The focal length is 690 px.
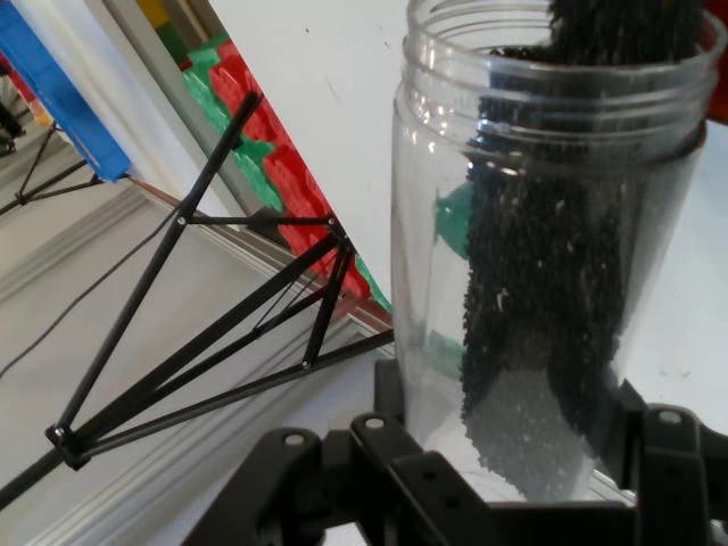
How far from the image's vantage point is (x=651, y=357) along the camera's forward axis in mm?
438

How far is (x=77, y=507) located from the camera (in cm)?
107.3

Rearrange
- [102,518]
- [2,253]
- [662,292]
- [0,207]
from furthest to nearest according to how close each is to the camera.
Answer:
1. [0,207]
2. [2,253]
3. [102,518]
4. [662,292]

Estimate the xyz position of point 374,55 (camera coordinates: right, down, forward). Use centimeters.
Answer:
(0.7, -14.9, 47.2)

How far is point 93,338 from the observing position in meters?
1.792

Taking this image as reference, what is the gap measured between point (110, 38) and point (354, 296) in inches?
22.47

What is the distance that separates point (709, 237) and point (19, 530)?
1.145 m

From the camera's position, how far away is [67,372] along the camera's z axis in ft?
5.587

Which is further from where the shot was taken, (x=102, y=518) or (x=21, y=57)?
(x=21, y=57)

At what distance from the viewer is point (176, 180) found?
154.7 centimetres

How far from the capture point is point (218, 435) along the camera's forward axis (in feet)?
3.696

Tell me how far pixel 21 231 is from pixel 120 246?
659mm

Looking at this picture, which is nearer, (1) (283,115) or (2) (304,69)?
(2) (304,69)

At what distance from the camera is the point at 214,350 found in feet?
4.061

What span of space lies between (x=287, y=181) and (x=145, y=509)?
1.807 feet

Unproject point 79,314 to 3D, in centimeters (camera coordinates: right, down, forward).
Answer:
(-79.8, 11.6, 193.9)

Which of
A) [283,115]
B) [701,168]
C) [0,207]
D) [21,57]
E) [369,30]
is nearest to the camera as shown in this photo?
[701,168]

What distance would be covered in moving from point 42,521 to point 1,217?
2.093 meters

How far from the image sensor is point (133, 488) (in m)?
1.069

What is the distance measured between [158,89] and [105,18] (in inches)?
5.22

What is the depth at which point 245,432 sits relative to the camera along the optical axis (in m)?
1.121

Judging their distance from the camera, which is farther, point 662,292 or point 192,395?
point 192,395

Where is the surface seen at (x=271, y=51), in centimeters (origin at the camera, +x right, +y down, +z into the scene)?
(-8.3, -19.8, 61.6)
